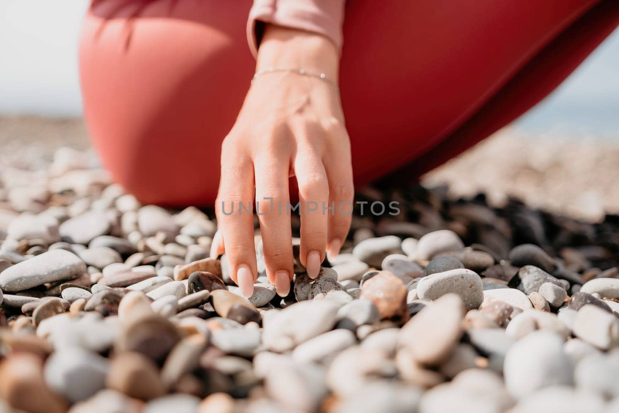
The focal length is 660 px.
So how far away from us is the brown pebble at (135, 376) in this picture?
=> Approximately 297 mm.
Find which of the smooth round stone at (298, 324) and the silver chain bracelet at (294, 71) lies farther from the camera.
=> Looks like the silver chain bracelet.
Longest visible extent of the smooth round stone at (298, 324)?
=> Maybe 45 mm.
